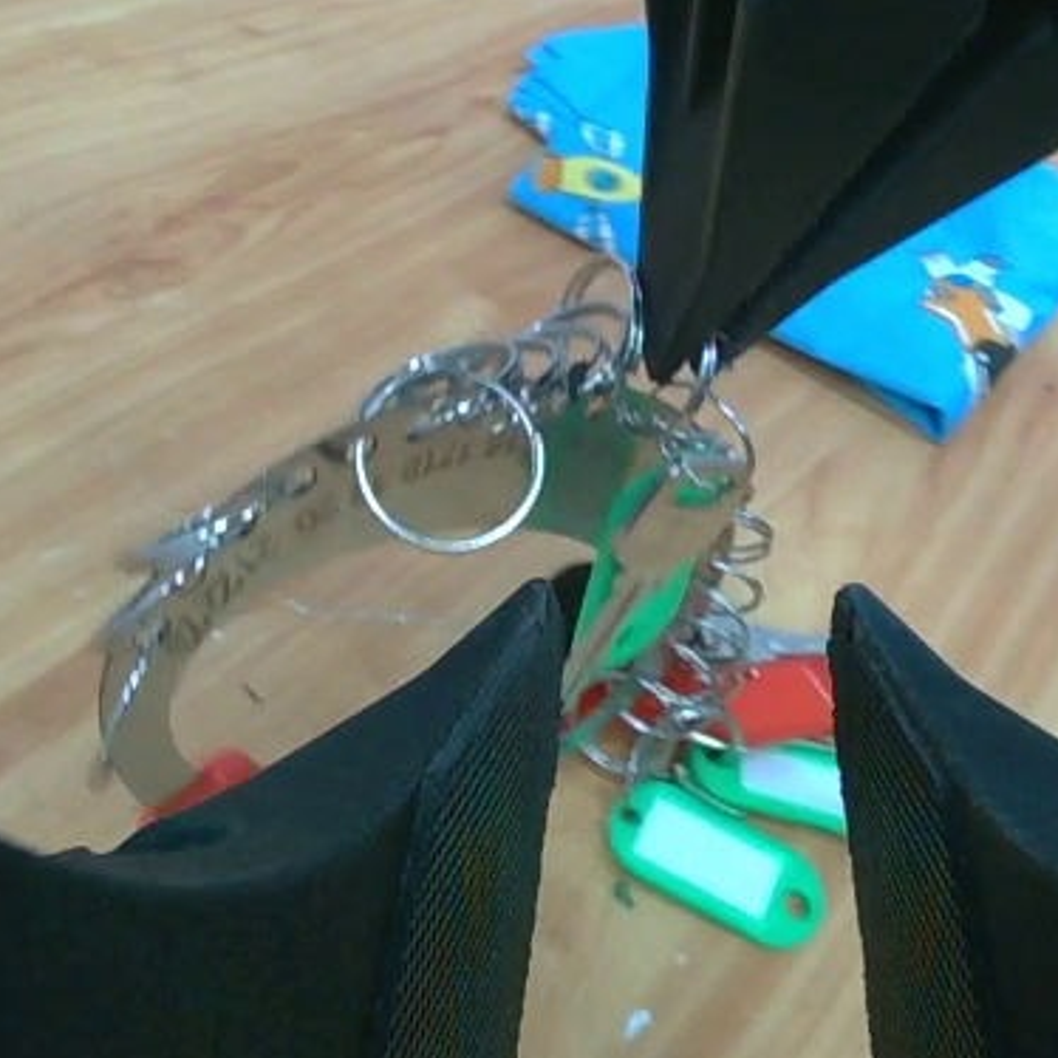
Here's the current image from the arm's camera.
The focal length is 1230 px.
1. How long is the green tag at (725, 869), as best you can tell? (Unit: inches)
1.9in
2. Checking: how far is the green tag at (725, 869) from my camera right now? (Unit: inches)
10.0in
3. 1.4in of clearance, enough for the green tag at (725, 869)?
Yes
